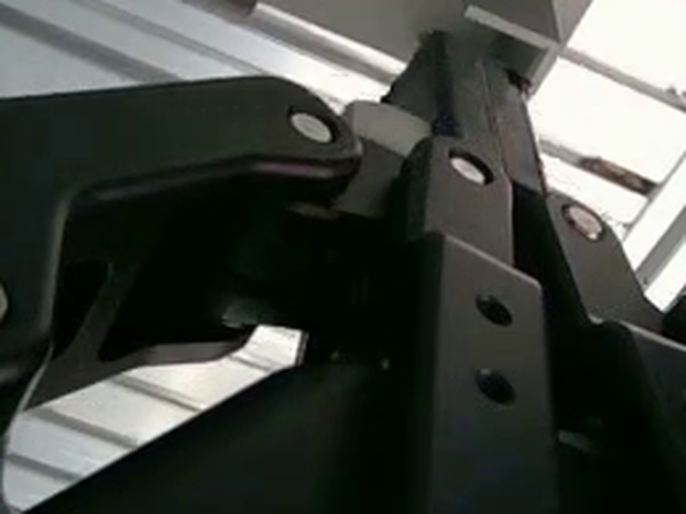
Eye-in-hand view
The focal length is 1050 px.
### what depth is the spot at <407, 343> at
I'd estimate 9.3 centimetres.

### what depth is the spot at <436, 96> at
I'd estimate 15.0 centimetres.

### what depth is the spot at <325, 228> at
I'd estimate 11.4 centimetres.

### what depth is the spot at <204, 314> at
I'd estimate 11.3 centimetres.

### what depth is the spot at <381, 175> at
I'd estimate 12.5 centimetres.

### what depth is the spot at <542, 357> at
I'd estimate 9.5 centimetres.

